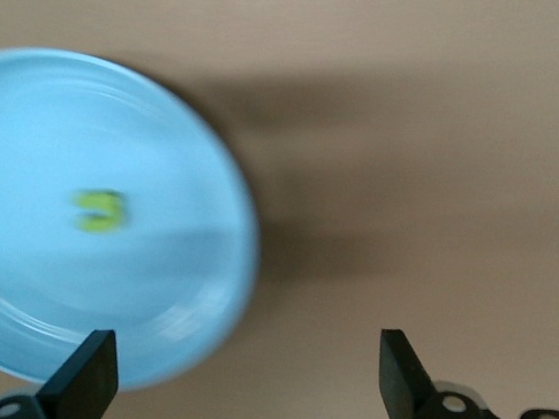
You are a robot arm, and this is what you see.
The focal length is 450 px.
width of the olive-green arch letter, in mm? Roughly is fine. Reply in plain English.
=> Approximately 24 millimeters.
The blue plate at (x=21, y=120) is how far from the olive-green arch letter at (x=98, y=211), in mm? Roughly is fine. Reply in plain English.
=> About 63 millimeters.
